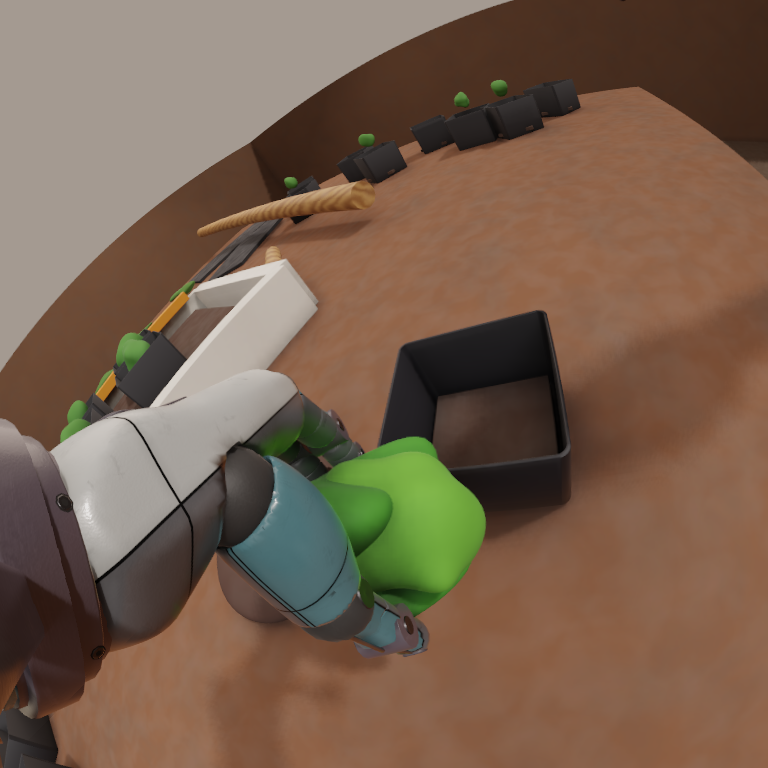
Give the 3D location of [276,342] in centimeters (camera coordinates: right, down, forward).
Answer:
(-22.3, -8.6, 71.7)

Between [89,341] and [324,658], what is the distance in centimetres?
354.4

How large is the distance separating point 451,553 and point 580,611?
17.4cm

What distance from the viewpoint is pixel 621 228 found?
0.46 m

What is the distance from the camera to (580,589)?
21.8 cm

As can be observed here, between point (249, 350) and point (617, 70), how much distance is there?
142.14 inches

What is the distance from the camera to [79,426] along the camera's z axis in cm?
61.4

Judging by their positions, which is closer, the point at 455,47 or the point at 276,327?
the point at 276,327

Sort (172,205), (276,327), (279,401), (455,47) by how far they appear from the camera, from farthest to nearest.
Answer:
(172,205) → (455,47) → (276,327) → (279,401)

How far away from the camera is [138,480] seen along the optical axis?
2.40 inches

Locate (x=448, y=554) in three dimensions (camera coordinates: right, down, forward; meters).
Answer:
(0.027, 0.071, 0.136)

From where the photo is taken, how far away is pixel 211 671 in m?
0.30

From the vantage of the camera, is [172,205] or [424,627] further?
[172,205]

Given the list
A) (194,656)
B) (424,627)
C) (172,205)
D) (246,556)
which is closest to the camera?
(246,556)

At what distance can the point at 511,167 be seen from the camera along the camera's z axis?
33.05 inches

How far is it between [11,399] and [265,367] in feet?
10.46

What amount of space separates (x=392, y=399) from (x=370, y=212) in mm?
998

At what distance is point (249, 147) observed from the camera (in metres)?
3.77

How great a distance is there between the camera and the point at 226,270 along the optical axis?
5.606 ft

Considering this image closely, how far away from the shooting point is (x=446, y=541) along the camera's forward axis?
136mm

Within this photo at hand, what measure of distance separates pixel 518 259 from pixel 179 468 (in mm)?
580

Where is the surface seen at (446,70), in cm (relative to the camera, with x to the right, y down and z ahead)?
(58.4, -292.9, 240.5)

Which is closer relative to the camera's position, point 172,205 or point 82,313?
point 82,313
